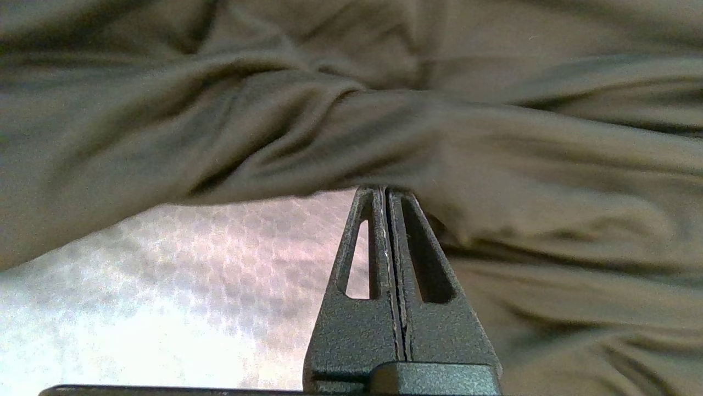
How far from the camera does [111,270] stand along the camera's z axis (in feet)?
0.50

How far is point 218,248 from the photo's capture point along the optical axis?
0.522 feet
